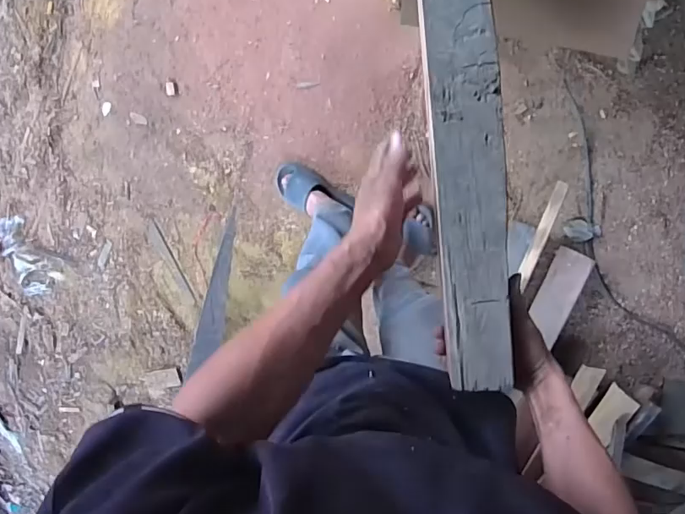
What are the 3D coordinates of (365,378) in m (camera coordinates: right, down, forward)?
(0.026, 0.144, 0.607)

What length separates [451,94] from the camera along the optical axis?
1.629ft

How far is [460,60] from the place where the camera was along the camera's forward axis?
489mm

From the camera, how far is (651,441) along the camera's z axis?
1.392m

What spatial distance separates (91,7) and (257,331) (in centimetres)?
139.5

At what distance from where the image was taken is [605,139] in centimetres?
124.5

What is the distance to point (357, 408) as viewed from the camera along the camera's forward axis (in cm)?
55.1

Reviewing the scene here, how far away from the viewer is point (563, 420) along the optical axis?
1.660ft

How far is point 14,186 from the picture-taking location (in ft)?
4.897

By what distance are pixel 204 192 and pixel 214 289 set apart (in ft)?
0.877

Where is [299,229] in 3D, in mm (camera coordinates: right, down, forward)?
(-116, -74, 1401)

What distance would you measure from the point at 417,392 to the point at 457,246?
0.581 ft

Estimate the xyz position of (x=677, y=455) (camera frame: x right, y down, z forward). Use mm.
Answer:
(1097, 703, 1396)

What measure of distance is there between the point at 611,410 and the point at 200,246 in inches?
49.51

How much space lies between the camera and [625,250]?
4.404 feet

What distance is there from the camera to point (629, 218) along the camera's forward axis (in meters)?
1.306
